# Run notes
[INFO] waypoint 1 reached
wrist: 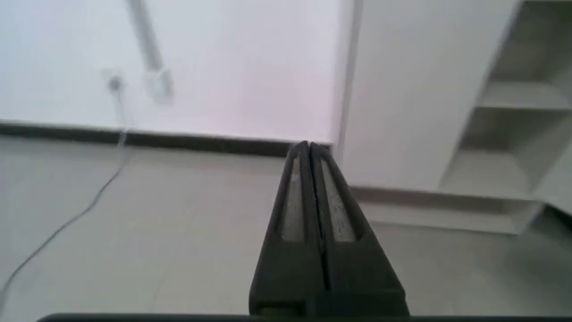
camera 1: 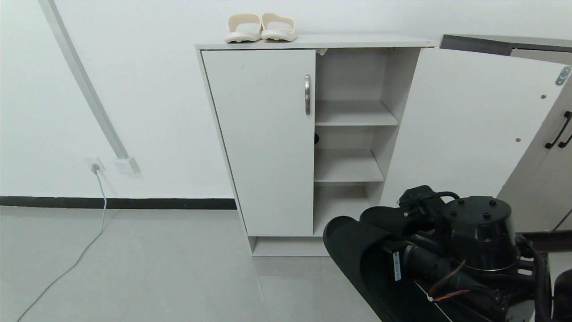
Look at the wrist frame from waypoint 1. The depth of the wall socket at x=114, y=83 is 96.7 centimetres.
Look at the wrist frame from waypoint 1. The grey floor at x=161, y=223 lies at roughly 84.6 centimetres from the camera.
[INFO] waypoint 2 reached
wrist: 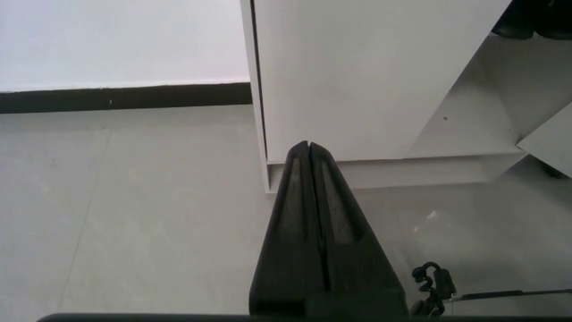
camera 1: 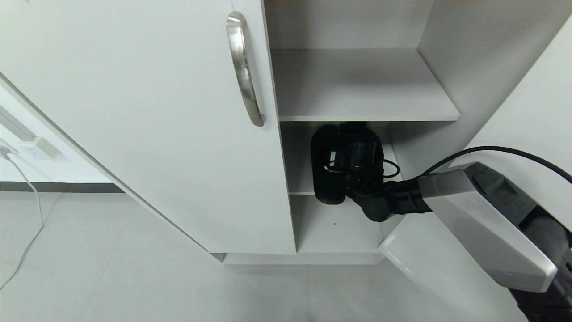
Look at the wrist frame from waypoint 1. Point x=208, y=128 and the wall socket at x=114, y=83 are 33.9 centimetres apart.
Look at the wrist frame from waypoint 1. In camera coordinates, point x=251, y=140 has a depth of 103.6 centimetres.
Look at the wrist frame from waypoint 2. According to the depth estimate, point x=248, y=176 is 68.1 centimetres from the camera.
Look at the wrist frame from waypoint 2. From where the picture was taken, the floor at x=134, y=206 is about 63.9 centimetres away.
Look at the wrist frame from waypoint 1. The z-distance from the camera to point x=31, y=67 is 98.1 centimetres.
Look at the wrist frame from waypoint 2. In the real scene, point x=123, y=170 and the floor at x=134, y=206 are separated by 9.7 centimetres, point to point.
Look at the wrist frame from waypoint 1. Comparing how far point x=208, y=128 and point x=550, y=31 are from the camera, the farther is point x=208, y=128.
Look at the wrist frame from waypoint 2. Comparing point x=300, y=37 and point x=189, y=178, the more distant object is point x=189, y=178.
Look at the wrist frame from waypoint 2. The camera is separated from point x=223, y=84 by 72.2 centimetres.
